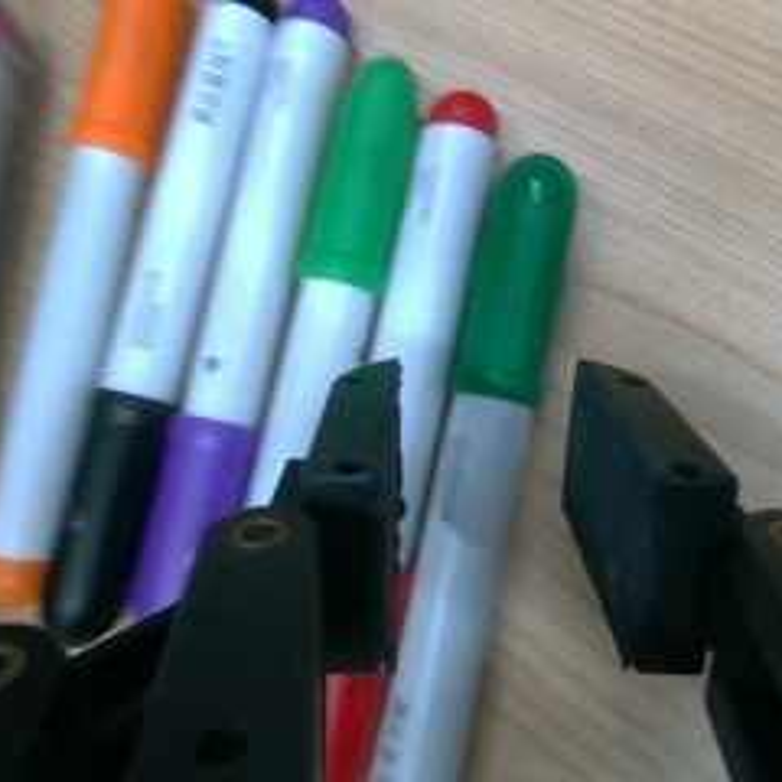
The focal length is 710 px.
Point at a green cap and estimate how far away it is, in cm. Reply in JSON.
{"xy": [529, 219], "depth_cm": 12.8}
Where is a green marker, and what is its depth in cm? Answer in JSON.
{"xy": [353, 236], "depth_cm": 13.1}
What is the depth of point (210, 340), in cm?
13.2
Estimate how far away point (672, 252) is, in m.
0.139
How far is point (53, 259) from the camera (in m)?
0.139
